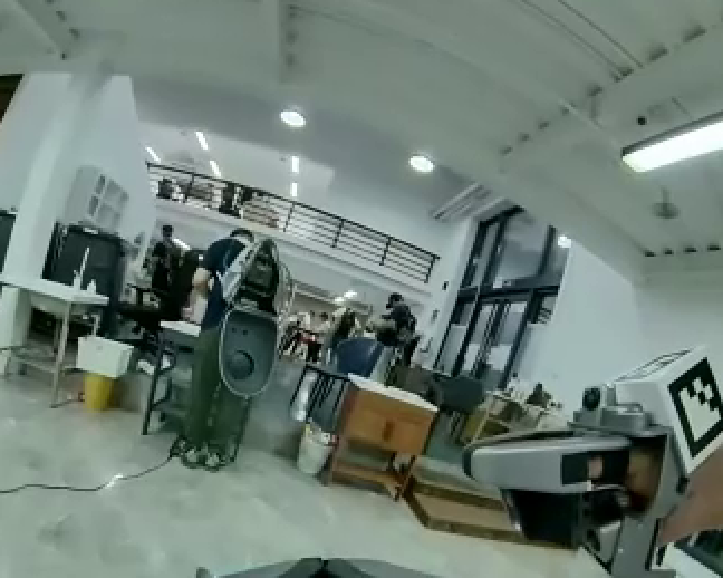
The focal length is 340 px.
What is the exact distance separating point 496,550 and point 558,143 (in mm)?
2852

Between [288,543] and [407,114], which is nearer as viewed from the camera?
[288,543]

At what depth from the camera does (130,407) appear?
2092 millimetres

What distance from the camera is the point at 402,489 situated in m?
2.214

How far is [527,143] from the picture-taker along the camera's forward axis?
2.615 m

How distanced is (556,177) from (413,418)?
2.331 meters

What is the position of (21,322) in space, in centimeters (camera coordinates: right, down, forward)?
(-254.7, 5.1, 186.0)

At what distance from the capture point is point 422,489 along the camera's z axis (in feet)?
7.322

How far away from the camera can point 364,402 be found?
2121 millimetres

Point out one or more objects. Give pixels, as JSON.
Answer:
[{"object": "black cable", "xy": [25, 485]}]

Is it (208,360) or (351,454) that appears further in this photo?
(351,454)

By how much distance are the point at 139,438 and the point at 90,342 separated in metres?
0.755

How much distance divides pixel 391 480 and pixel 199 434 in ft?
4.836

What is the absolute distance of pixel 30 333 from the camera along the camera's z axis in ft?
6.808

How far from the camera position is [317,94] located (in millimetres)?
2818

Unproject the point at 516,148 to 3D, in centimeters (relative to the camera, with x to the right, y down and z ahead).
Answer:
(124.3, -117.8, 275.4)

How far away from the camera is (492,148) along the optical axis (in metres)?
2.891

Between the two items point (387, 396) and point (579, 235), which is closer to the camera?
point (387, 396)
